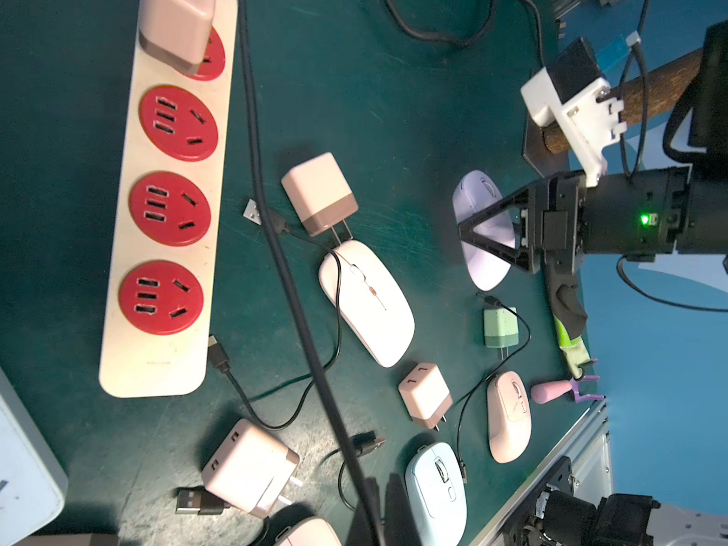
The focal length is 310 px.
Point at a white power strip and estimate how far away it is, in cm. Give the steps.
Location: (150, 363)
Opposite edges: (150, 395), (179, 72)
Span in pixels = sqrt((179 - 150)^2 + (395 - 72)^2) = 324 px
Physical span: about 16.2 cm
Distance = focal length * physical span / span in pixels = 310 * 16.2 / 324 = 15.5 cm
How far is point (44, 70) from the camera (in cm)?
15.8
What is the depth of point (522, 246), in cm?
26.9
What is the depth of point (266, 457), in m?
0.20
